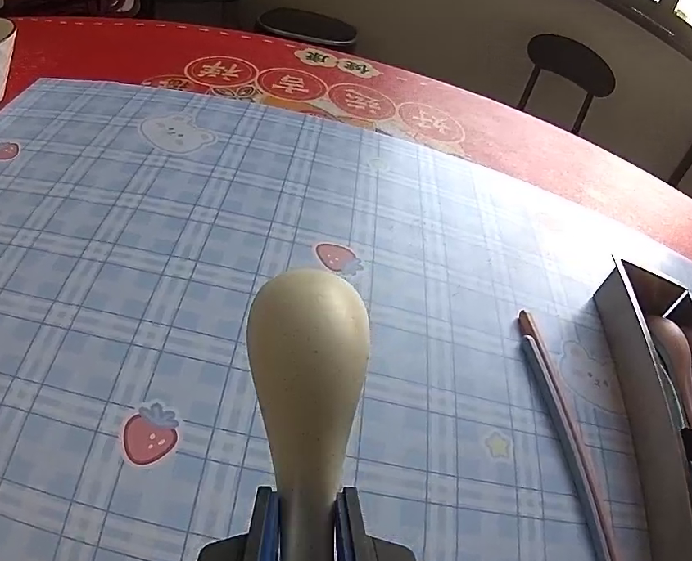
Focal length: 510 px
nearer the camera? the table at x=161, y=49 or the blue plaid tablecloth at x=22, y=335 -> blue plaid tablecloth
nearer the camera? point x=92, y=167 or the cream spoon at x=309, y=368 -> cream spoon at x=309, y=368
nearer the camera? point x=370, y=497 or point x=184, y=65 -> point x=370, y=497
